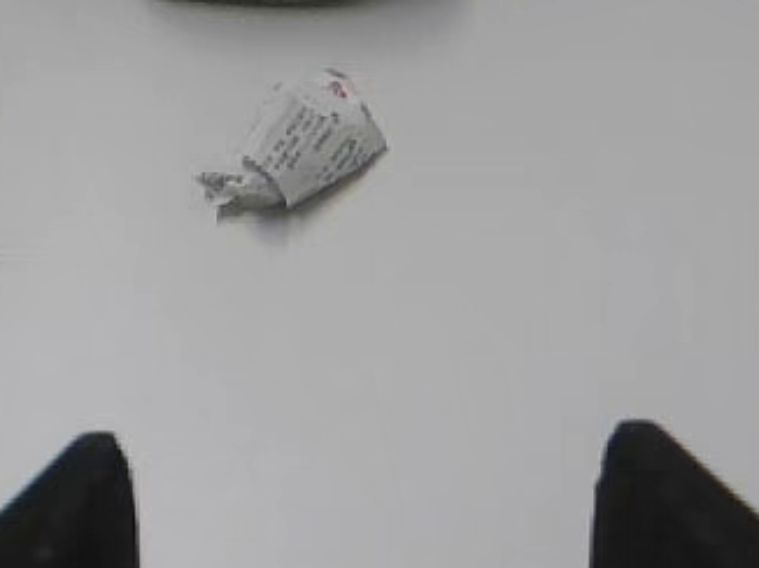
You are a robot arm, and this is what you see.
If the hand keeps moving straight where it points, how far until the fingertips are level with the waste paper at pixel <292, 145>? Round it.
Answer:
31 centimetres
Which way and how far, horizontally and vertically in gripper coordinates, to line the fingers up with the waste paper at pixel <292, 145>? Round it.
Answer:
left by 2 centimetres and down by 6 centimetres
